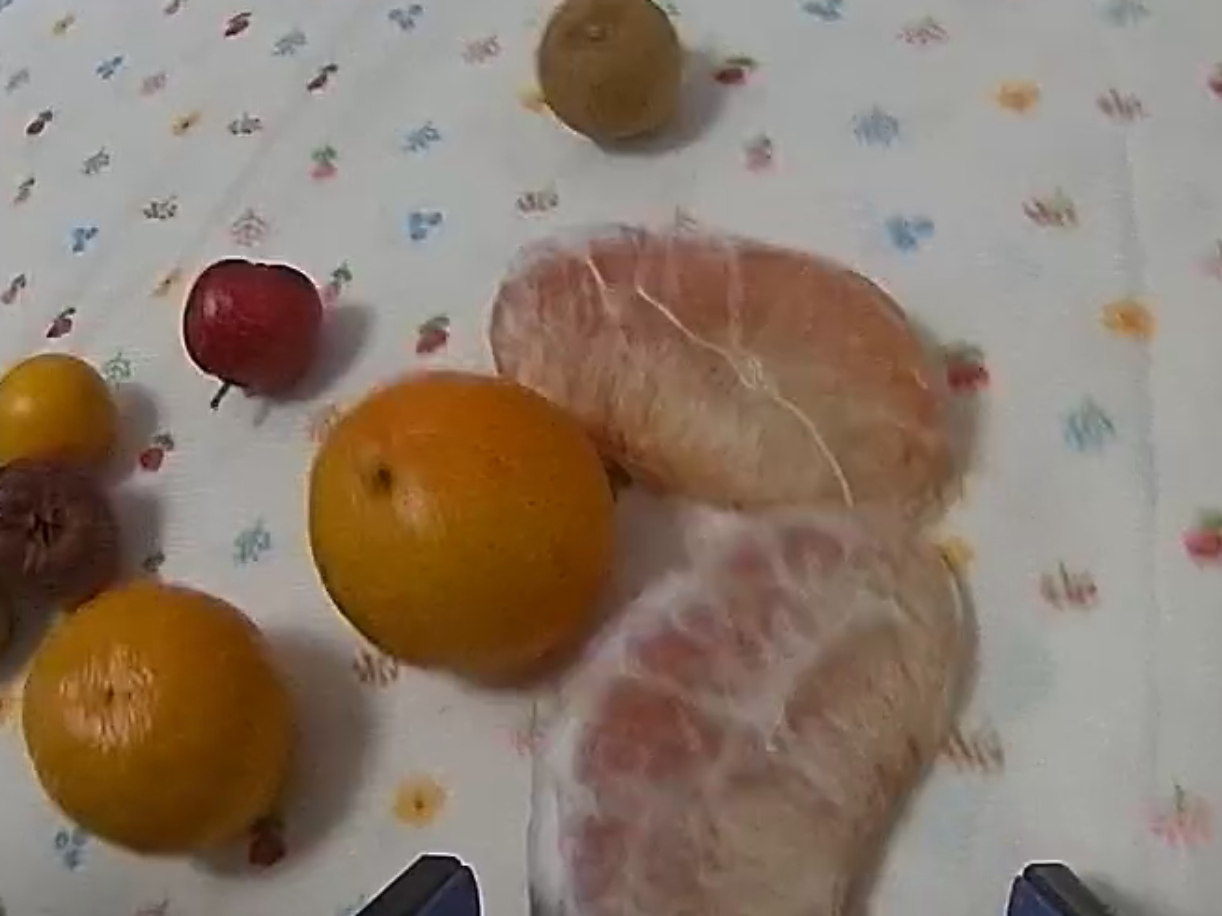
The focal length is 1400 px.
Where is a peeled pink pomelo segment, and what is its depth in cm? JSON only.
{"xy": [732, 750], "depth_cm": 16.8}
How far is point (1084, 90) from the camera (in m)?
0.222
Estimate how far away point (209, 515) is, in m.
0.226
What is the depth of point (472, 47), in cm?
26.5
